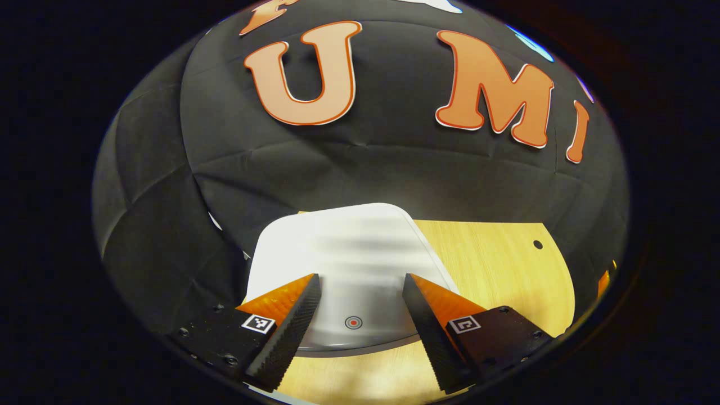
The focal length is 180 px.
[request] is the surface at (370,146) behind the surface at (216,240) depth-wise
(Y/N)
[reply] N.
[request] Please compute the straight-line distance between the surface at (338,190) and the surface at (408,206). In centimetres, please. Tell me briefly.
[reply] 24.3 cm or so.
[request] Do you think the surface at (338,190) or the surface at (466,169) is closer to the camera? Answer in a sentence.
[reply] It looks like the surface at (466,169) is nearer.
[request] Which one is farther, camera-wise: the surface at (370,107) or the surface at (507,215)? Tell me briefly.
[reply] Looks like the surface at (507,215).
